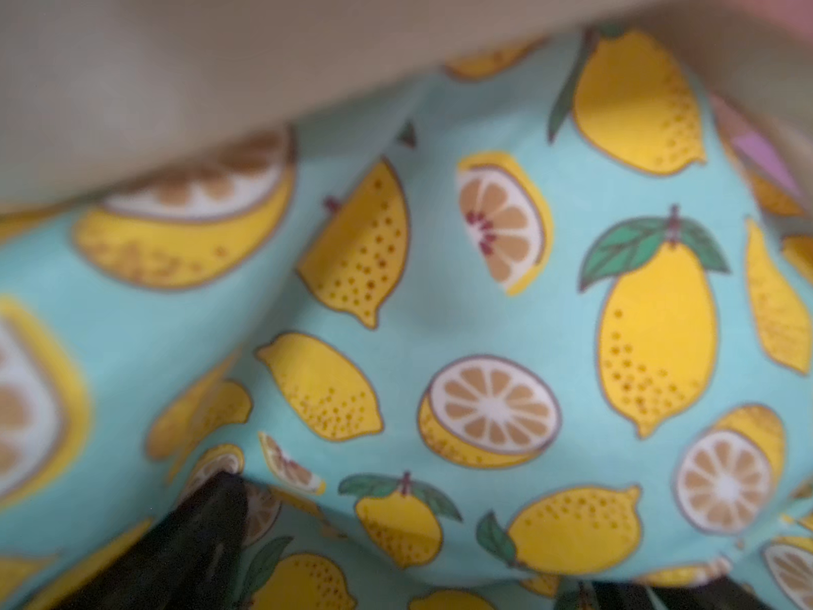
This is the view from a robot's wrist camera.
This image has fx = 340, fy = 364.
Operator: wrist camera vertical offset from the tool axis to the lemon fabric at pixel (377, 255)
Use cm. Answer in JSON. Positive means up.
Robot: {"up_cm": 6.7}
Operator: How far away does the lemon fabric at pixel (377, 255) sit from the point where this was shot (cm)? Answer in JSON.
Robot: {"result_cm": 6.3}
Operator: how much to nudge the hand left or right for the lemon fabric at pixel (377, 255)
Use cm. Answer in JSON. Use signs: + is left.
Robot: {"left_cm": 0.6}
